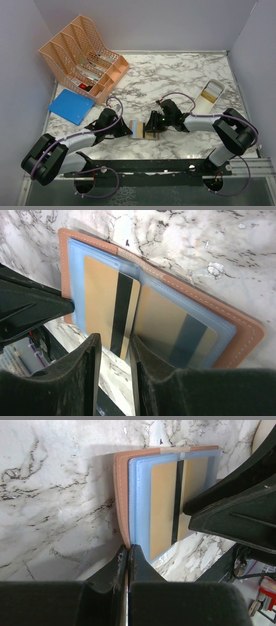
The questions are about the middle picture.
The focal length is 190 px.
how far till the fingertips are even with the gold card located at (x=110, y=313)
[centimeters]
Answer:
2.1 cm
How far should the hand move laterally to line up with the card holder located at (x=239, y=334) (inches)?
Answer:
2.5 in right
